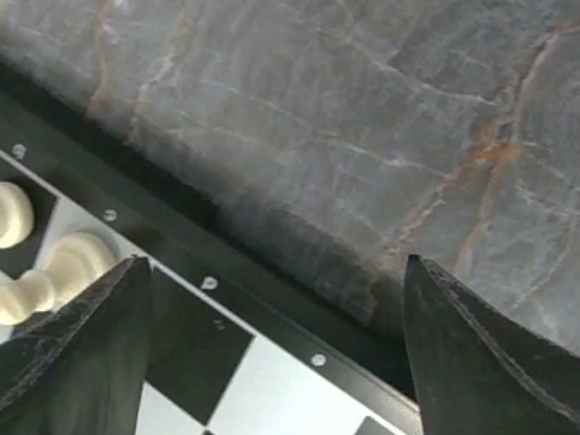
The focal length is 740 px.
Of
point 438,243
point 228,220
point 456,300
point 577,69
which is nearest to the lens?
point 456,300

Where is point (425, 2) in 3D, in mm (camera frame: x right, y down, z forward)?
(30, -47, 161)

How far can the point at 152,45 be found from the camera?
0.19 metres

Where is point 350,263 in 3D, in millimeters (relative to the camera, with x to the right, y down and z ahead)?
(15, 11, 183)

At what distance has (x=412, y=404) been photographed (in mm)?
168

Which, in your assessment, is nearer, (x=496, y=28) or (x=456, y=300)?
(x=456, y=300)

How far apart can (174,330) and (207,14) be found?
0.08m

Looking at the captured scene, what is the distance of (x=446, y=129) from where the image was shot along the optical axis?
0.17 meters

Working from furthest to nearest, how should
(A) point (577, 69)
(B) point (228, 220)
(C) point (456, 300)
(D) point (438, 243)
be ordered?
(B) point (228, 220)
(D) point (438, 243)
(A) point (577, 69)
(C) point (456, 300)

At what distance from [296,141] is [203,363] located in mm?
60

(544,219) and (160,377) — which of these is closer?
(544,219)

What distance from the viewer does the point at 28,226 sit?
0.20 m

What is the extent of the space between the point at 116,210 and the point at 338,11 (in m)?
0.07

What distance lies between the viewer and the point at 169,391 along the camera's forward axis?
0.631 ft

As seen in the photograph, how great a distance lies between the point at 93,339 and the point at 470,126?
0.10 meters

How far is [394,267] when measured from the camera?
0.587 ft

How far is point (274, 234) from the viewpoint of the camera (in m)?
0.19

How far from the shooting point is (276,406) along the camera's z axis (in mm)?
181

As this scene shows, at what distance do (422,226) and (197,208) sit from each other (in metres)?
0.06

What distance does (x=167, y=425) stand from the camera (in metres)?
0.20

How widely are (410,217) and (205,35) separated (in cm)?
6.8

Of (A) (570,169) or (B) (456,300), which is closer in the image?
(B) (456,300)

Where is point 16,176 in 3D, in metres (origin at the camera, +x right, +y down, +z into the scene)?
(-0.073, -0.011, 0.196)
